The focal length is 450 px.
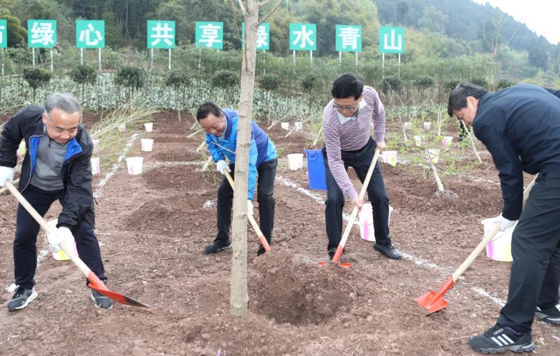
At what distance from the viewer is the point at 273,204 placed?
399 cm

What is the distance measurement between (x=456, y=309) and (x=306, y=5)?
42.5 m

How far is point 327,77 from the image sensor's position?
17649mm

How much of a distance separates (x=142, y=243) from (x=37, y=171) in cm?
163

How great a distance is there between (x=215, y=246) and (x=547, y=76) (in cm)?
3274

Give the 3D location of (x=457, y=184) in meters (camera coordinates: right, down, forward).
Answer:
(2.41, 0.09, 6.13)

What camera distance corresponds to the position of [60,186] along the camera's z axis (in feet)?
10.0

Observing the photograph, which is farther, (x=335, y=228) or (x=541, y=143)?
(x=335, y=228)

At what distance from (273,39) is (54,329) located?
925 inches

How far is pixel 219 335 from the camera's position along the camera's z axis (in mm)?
2518

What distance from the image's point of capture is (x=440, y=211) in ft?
17.3

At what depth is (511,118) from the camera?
94.1 inches

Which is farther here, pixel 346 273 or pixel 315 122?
pixel 315 122

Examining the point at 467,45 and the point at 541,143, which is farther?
the point at 467,45

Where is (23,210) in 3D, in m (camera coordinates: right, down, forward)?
(-1.67, 0.21, 2.99)

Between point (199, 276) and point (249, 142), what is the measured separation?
5.19ft

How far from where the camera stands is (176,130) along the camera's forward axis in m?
14.0

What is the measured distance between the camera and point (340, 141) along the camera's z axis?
12.3ft

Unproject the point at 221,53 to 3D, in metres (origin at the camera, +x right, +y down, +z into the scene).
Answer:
(-2.32, -4.96, 18.15)

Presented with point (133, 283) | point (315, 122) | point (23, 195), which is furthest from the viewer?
point (315, 122)

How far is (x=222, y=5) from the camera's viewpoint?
33.1 m

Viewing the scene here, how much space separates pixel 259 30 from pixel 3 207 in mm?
12538

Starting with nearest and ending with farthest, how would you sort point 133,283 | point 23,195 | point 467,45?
point 23,195 < point 133,283 < point 467,45
